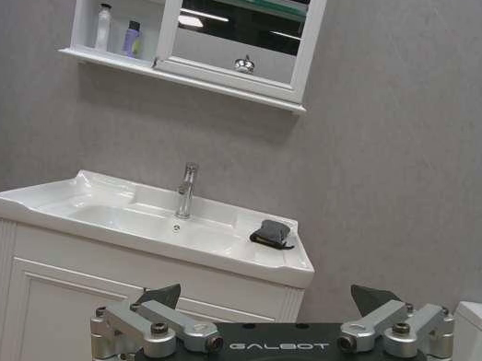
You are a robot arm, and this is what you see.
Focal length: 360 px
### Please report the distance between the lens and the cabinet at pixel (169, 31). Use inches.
43.9 in

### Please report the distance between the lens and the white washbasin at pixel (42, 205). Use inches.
37.1 in

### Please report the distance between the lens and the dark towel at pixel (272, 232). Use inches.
46.6 in

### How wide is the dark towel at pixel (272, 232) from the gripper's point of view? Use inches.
4.8 in

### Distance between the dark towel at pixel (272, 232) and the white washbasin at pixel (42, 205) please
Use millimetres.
671 mm

